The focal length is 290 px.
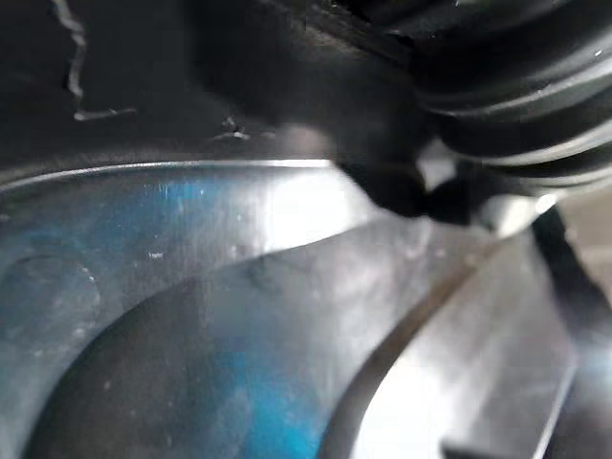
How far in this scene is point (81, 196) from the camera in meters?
0.060

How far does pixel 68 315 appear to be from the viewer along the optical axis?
0.060 m

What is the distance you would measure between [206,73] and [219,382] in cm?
7.0

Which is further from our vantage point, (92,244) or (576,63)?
(92,244)

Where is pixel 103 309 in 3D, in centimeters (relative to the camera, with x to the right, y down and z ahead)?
(-4.6, 1.6, 6.4)

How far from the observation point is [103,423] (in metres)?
0.060

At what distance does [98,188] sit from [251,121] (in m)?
0.036

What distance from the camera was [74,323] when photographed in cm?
6.1

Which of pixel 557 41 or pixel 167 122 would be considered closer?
pixel 557 41

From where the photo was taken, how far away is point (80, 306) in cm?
6.1

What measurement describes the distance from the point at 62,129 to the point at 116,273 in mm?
30

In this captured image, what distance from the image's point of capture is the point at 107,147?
0.193ft

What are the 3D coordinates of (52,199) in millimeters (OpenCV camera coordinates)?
(-52, -8, 57)

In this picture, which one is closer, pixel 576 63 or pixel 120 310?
pixel 576 63

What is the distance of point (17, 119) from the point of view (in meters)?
0.048

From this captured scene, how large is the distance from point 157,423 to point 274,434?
2.8 centimetres

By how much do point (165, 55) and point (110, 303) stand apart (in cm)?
5.2

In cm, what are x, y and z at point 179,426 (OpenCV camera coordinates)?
(-3.1, 4.2, 6.6)

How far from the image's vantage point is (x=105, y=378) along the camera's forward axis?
6.2cm

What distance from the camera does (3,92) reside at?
0.045 meters
